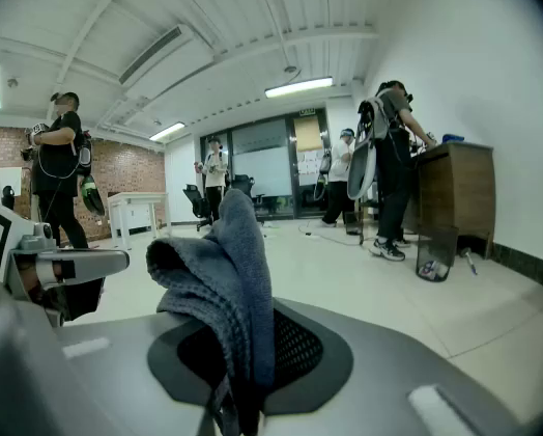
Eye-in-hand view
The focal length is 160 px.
Operator: Guess how far the spot at pixel (x=376, y=301) is from the lens.
Robot: Approximately 0.55 meters.
Operator: please estimate depth for the spot at pixel (x=368, y=228)
Robot: Approximately 1.97 meters.
Operator: Distance of the spot at pixel (x=263, y=92) from the lens?
Robot: Approximately 2.94 meters.
Operator: Which is further into the scene, the spot at pixel (x=180, y=169) or the spot at pixel (x=162, y=110)?
Robot: The spot at pixel (x=180, y=169).
Operator: If I drew a straight line from the spot at pixel (x=165, y=164) to the spot at pixel (x=263, y=92), how long would it be?
Robot: Approximately 3.64 meters.
